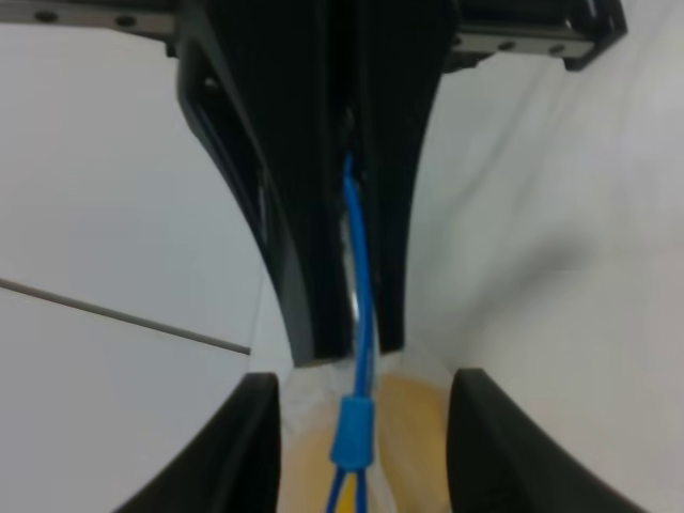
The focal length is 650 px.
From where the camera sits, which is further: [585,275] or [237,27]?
[585,275]

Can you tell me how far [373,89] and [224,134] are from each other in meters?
0.04

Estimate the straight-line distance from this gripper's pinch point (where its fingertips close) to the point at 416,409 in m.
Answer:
0.14

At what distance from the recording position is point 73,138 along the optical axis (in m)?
0.44

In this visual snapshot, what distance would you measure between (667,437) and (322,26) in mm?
159

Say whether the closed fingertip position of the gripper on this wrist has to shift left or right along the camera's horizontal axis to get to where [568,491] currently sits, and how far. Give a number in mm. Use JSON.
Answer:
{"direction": "right", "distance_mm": 24}

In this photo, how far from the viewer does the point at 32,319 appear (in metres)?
0.40

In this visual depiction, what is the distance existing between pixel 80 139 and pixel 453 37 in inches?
14.88

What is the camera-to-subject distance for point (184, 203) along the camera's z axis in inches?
18.58

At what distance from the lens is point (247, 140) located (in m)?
0.14

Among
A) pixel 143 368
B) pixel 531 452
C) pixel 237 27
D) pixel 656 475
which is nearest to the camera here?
pixel 531 452

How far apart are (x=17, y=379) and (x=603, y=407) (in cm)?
32.6

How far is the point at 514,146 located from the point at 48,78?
1.061 feet

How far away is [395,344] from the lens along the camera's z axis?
121 mm

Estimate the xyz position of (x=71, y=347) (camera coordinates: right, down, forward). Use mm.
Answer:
(-171, 54, 405)

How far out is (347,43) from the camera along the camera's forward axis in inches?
4.81

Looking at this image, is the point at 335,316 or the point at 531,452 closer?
the point at 531,452

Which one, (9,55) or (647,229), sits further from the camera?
(9,55)

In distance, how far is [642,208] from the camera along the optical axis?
22.8 centimetres

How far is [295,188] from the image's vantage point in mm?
118

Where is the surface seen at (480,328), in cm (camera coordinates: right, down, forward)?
(5.6, 2.9, 27.6)

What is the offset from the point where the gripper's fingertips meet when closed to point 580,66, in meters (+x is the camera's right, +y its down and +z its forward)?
(0.059, -0.082, 0.051)

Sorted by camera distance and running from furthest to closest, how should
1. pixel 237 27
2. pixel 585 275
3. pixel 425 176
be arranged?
pixel 425 176
pixel 585 275
pixel 237 27

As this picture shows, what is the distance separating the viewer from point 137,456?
0.41 m

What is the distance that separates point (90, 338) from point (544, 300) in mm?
290

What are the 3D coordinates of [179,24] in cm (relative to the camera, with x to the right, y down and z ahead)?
(-3.4, -4.7, 13.1)

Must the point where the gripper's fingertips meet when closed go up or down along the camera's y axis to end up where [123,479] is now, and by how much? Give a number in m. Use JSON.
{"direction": "down", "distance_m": 0.104}
